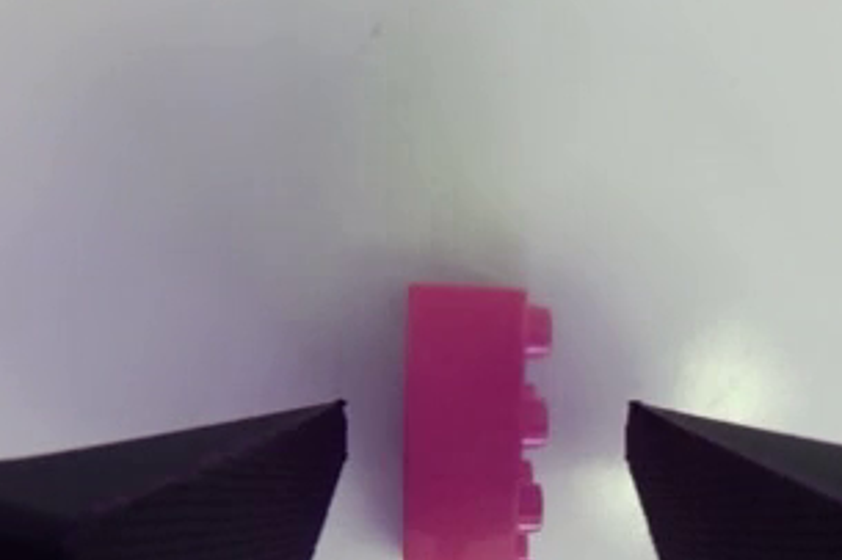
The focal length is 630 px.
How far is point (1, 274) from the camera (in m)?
0.125
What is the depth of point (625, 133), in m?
0.133
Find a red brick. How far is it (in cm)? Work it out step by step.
Pixel: (473, 462)
Edges: (404, 460), (531, 460)
Apparent span = 531 - 404 = 127 px
Actual span: about 2.1 cm
Depth = focal length * actual span / apparent span = 630 * 2.1 / 127 = 10.4 cm
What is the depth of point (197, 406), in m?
0.126
